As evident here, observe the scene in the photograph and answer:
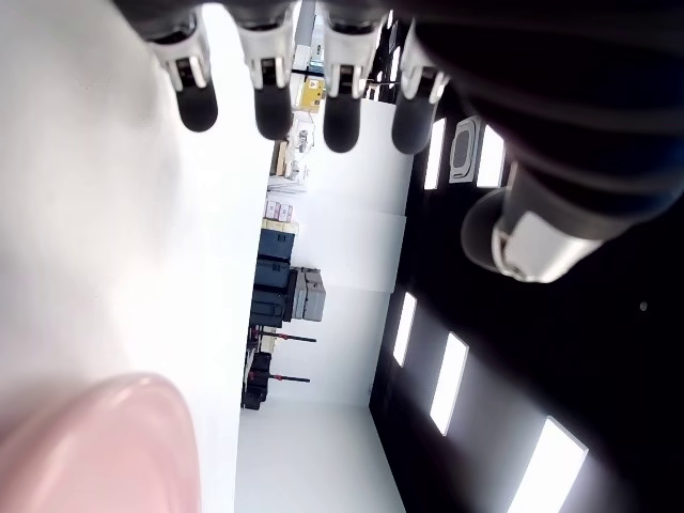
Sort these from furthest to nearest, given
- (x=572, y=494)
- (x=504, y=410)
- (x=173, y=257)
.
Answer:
(x=504, y=410), (x=572, y=494), (x=173, y=257)

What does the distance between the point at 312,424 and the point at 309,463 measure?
53.5 centimetres

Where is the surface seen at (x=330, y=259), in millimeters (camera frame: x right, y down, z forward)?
(-83, 5, 4298)

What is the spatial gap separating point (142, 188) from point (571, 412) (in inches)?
105.77

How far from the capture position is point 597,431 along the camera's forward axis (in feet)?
6.539

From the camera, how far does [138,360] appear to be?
0.141m

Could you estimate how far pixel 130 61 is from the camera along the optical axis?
0.091 meters

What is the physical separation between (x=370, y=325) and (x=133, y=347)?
4485mm

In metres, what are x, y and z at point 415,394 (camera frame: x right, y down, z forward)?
(0.703, 1.267, 3.988)

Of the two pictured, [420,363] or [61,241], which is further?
[420,363]

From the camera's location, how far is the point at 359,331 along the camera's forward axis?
4550mm

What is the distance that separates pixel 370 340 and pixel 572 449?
2763 mm

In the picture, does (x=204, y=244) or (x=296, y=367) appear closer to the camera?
(x=204, y=244)

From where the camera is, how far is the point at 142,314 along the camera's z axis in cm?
14.1

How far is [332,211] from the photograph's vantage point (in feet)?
13.781

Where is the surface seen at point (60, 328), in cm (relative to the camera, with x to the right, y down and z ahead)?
(-6.0, 1.5, 8.0)

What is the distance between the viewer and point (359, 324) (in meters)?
4.526

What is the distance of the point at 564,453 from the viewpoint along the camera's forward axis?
6.765 feet

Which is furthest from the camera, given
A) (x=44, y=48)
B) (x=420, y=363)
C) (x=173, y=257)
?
(x=420, y=363)

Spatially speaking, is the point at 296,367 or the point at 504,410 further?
the point at 296,367

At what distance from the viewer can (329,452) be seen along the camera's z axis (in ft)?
12.701

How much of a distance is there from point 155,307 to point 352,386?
4765 mm

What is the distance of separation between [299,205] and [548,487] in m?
3.162
